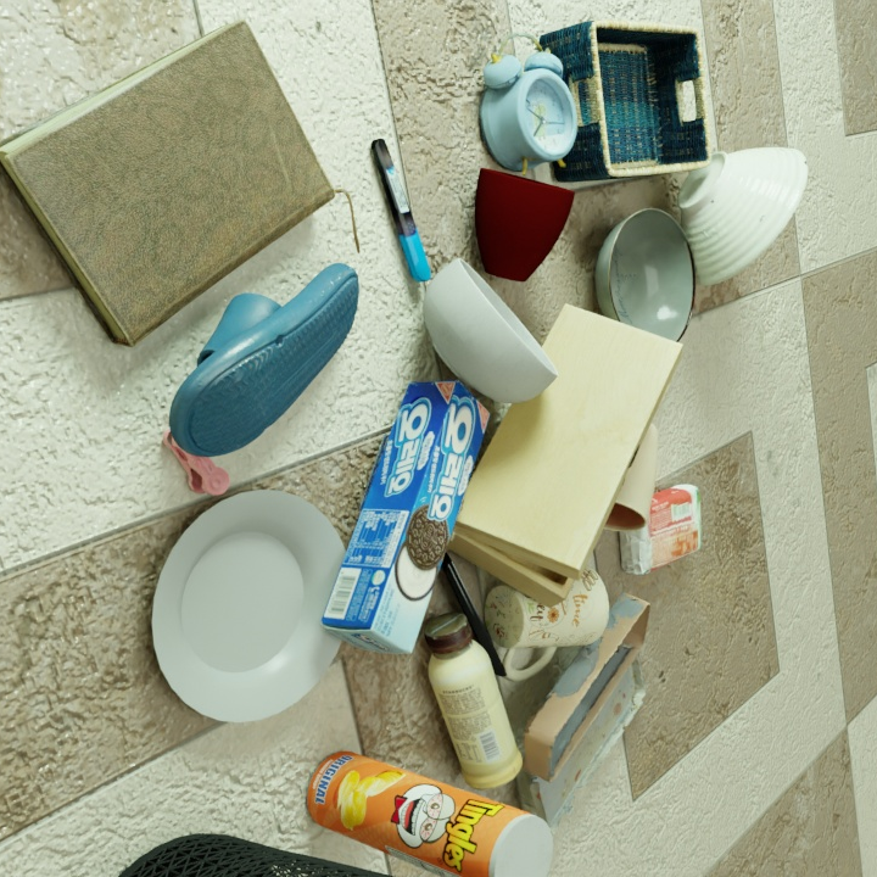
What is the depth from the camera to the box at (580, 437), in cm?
100.7
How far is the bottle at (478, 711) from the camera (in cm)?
99.8
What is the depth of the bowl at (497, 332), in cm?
95.2
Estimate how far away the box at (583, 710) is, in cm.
112.2
